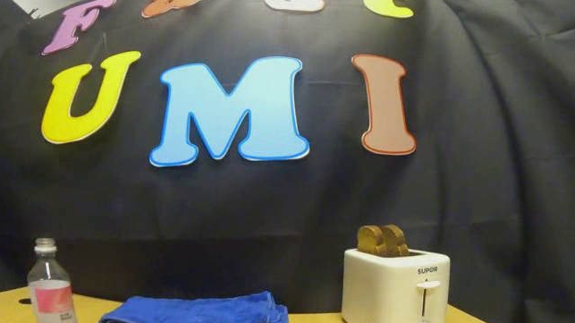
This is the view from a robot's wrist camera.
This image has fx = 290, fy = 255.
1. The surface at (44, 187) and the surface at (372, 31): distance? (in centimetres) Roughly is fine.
104 centimetres.
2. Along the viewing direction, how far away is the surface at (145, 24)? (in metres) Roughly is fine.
0.74 metres.
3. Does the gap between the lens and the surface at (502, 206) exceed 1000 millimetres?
No.
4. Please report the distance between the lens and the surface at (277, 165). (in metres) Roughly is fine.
0.61 metres.
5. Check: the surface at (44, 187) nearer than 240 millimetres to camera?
No.
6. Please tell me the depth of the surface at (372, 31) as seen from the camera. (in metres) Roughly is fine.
0.76 metres.
